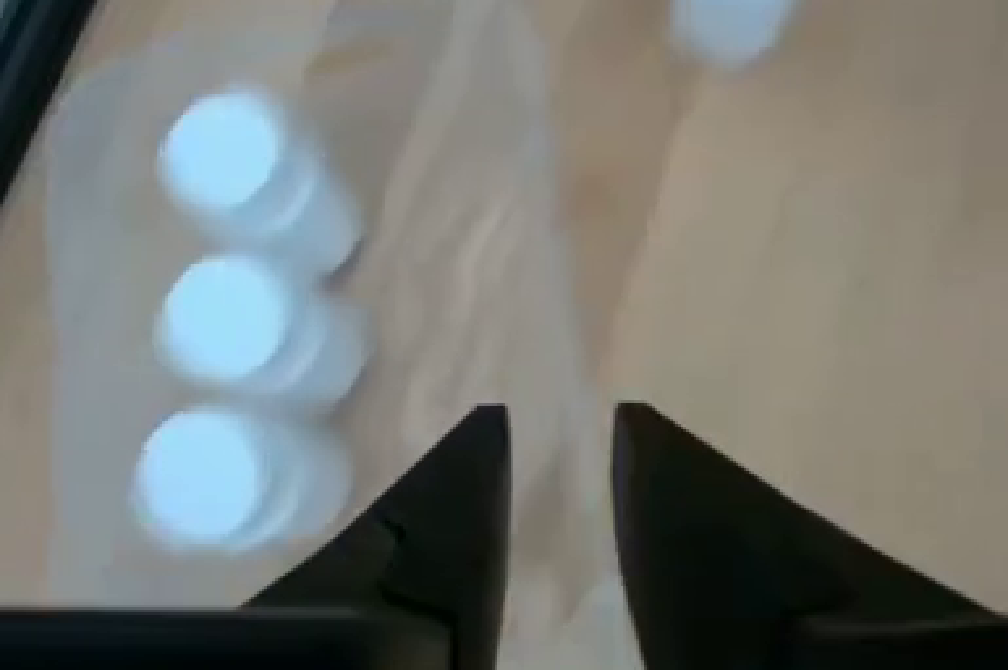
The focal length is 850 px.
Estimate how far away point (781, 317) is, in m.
0.28
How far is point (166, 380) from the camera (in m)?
0.31
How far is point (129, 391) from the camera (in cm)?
31.2
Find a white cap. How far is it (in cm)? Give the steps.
Position in the image: (229, 307)
Edge pixels: (196, 379), (255, 260)
Size in pixels = sqrt((255 - 196)^2 + (379 - 260)^2) = 133 px
Real size: about 3.8 cm
Distance from the camera = focal length * real size / size in pixels = 850 * 3.8 / 133 = 24.3 cm
